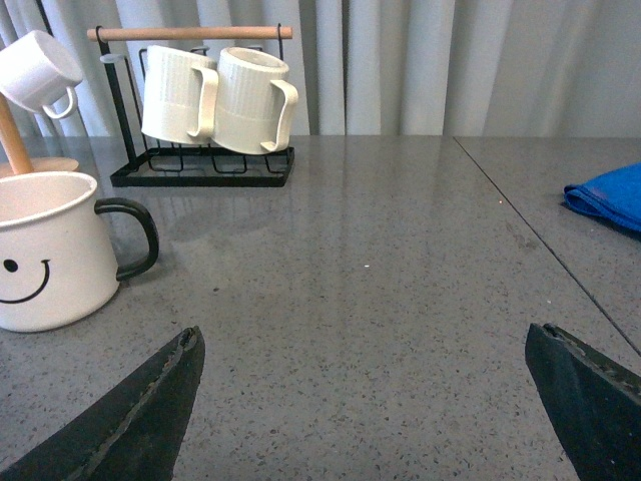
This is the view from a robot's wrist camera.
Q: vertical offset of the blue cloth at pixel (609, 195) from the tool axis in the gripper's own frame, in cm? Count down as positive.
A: 8.8
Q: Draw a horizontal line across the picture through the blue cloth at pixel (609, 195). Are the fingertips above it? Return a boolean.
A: False
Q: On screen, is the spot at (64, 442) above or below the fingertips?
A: Below
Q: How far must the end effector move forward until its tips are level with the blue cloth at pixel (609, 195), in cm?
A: 29.9
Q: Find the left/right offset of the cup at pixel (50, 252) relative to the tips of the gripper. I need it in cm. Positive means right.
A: -17.6
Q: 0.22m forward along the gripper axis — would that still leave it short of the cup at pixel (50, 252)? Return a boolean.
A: False
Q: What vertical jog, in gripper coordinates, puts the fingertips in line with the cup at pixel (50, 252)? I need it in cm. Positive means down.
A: 5.7
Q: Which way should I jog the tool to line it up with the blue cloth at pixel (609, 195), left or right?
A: right
